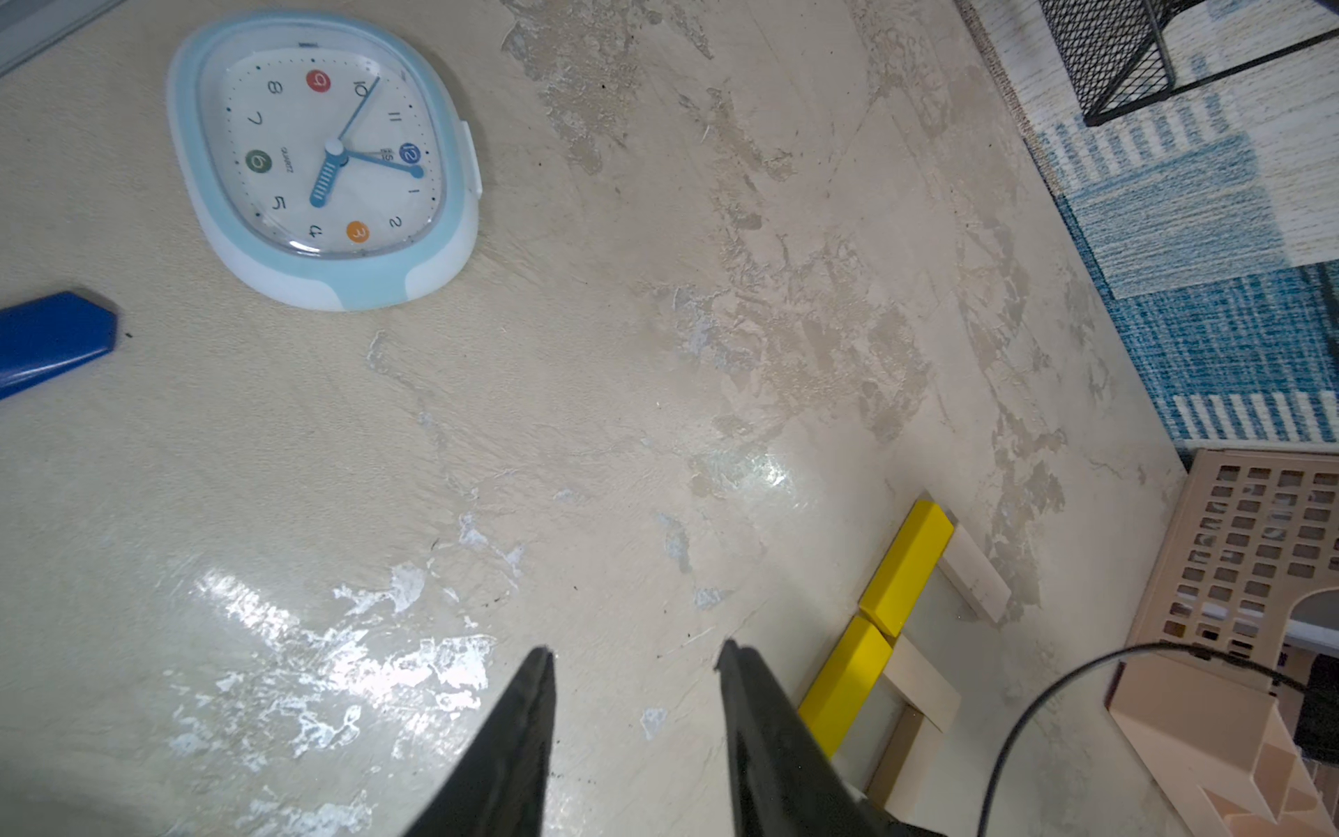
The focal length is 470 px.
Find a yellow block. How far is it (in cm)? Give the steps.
Location: (830, 707)
Edges: (819, 672), (865, 698)
Span in the image = √((865 − 819)² + (698 − 672)²) = 53 px
True span ≈ 3.5 cm
Distance = focal length × true span ÷ span in the image = 470 × 3.5 ÷ 53 = 31.0 cm
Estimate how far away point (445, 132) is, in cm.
19.2
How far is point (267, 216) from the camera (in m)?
0.17
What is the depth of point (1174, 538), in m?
0.52
